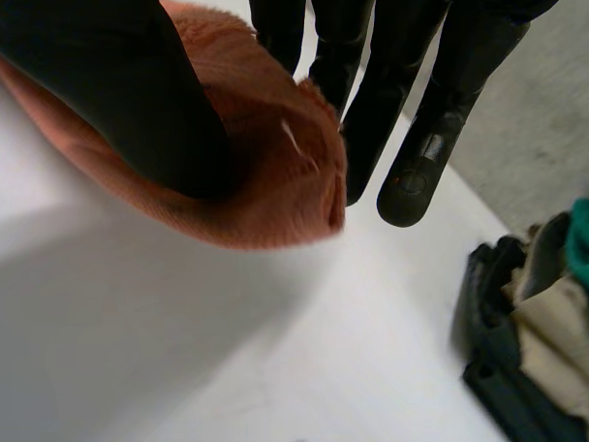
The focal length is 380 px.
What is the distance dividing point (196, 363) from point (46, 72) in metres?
0.113

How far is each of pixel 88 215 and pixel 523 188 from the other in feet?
2.073

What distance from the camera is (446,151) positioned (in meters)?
0.121

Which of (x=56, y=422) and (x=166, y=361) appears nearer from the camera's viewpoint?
(x=56, y=422)

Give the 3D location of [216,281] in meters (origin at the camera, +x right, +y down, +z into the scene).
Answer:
(-0.036, 0.028, 0.174)

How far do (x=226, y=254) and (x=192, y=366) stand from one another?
5.9 centimetres

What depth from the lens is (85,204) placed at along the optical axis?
0.154 metres

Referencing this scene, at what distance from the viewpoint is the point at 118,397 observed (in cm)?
12.1

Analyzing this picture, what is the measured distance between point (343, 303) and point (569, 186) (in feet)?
1.725

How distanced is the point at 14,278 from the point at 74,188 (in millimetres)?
46

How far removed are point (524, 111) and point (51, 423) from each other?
2.157ft

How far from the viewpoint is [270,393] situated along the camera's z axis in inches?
6.19

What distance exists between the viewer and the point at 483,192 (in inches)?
24.77

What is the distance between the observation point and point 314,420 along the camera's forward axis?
16.3cm

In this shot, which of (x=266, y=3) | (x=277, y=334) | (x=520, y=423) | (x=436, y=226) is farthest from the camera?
(x=436, y=226)

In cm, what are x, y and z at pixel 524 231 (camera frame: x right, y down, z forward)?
(37.0, 1.6, 61.8)

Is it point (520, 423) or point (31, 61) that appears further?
point (520, 423)

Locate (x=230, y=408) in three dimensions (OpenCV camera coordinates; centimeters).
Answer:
(-2.4, 7.0, 14.2)

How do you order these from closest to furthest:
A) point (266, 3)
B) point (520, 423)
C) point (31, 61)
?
point (31, 61)
point (266, 3)
point (520, 423)

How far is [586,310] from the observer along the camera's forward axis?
0.731ft

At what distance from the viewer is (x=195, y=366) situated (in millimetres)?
143

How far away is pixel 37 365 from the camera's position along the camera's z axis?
11.2cm

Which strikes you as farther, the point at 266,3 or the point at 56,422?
the point at 266,3
